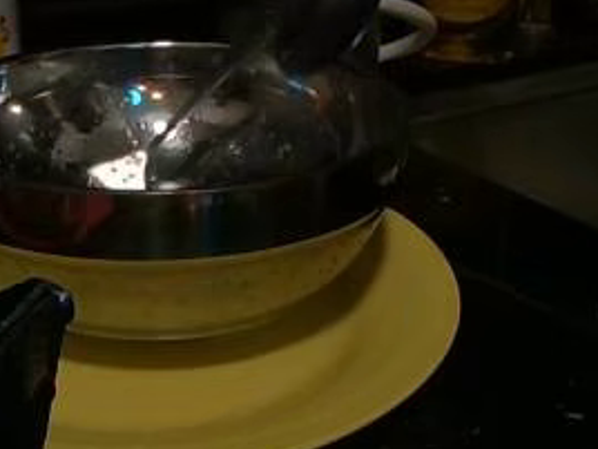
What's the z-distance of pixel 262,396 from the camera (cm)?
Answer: 28.0 cm.
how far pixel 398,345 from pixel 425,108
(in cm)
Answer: 34.0 cm.
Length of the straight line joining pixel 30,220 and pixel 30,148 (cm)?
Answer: 7.4 cm.
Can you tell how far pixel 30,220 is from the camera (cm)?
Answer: 24.7 cm.
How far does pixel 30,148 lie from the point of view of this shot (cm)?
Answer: 31.4 cm.
